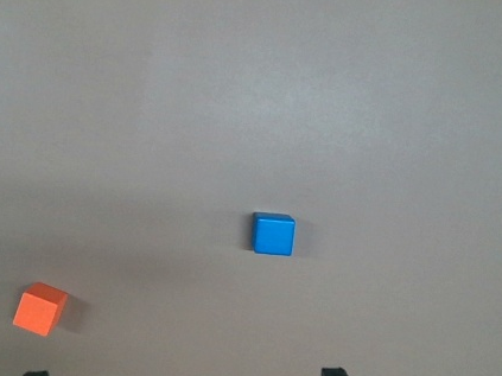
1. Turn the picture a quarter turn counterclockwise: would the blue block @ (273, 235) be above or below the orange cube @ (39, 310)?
above
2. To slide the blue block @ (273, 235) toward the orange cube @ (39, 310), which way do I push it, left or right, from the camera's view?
left
